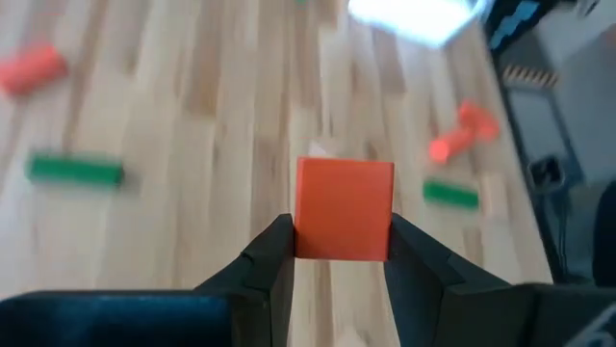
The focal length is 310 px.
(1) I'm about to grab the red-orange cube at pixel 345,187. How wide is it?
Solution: roughly 2.9 cm
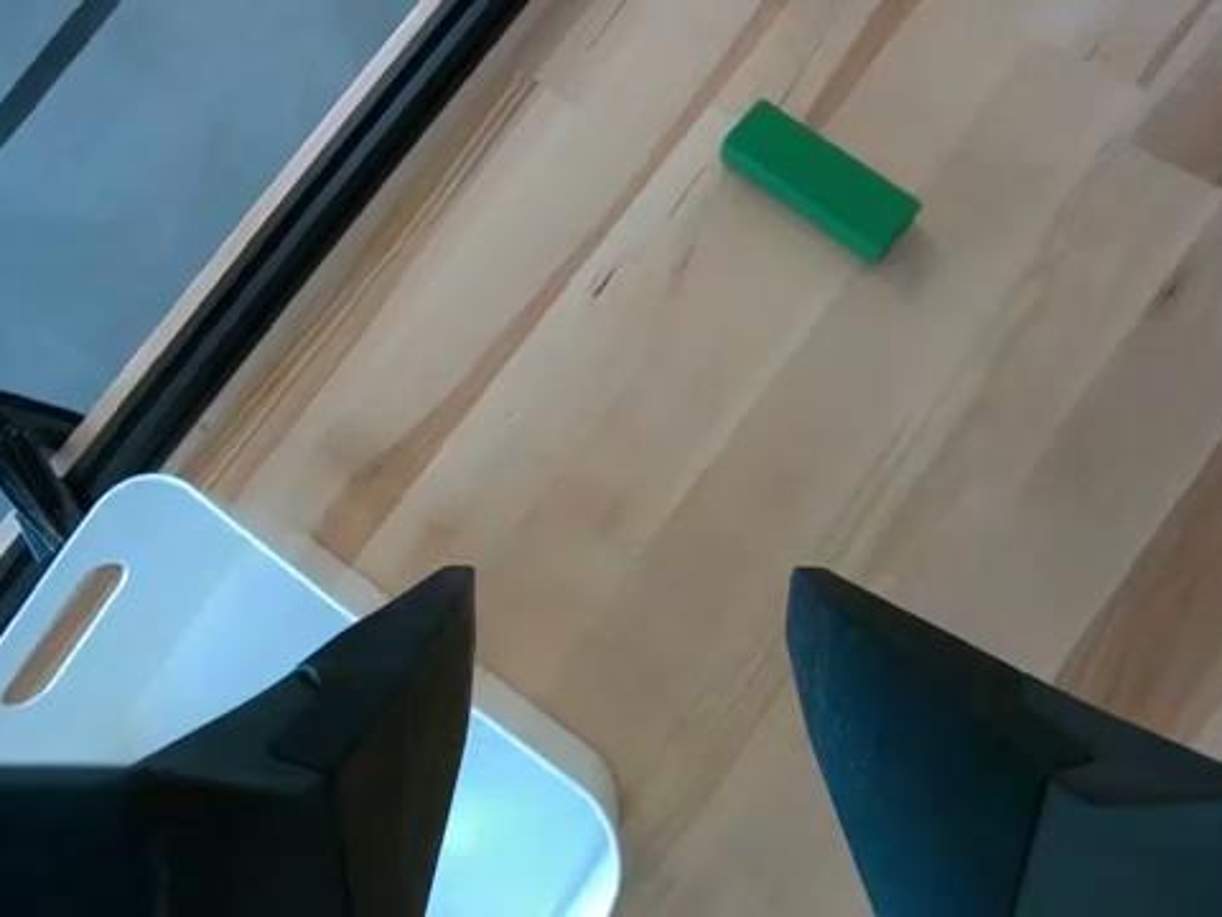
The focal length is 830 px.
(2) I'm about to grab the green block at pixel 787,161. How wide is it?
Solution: roughly 2.7 cm
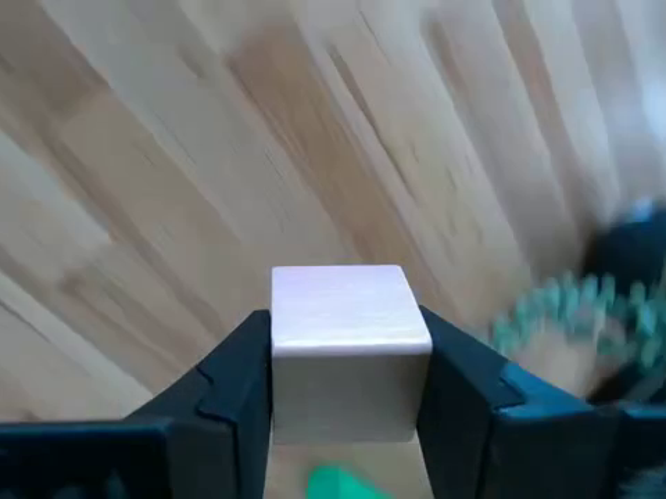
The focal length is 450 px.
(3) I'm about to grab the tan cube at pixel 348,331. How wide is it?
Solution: roughly 2.9 cm
